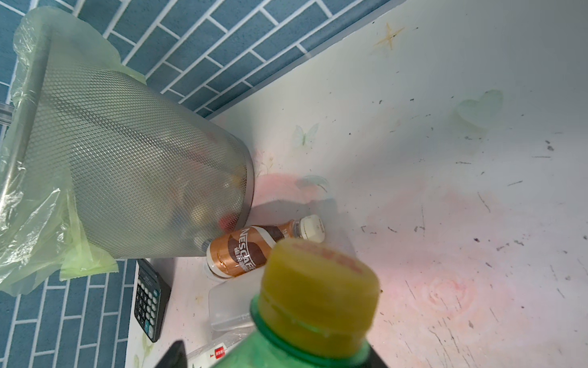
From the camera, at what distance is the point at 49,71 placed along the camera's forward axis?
0.220 metres

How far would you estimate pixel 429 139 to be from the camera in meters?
0.294

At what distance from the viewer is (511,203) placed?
0.803 feet

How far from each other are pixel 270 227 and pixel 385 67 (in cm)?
22.7

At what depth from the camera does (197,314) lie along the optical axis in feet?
1.493

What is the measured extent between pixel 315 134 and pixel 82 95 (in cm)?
27.0

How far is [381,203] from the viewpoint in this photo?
30.7 centimetres

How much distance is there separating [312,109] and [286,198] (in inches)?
4.89

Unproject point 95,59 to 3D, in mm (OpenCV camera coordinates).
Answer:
(-216, -126, 279)

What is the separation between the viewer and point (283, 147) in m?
0.413

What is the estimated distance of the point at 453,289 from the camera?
0.829ft

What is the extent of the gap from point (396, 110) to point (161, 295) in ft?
1.658

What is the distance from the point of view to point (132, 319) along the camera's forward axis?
0.603 m

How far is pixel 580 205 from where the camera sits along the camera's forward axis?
22.1cm

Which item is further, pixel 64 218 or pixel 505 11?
pixel 505 11

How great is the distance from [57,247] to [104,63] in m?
0.192

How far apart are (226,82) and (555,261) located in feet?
1.617

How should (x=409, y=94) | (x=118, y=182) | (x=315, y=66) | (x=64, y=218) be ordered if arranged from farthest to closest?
(x=315, y=66), (x=409, y=94), (x=118, y=182), (x=64, y=218)

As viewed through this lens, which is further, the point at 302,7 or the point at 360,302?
the point at 302,7

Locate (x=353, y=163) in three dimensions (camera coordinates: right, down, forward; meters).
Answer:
(0.070, -0.021, 0.338)

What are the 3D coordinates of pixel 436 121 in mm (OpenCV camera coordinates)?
(142, -58, 294)

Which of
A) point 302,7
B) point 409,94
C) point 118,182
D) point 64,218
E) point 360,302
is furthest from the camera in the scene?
point 302,7

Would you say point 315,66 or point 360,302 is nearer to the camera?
point 360,302
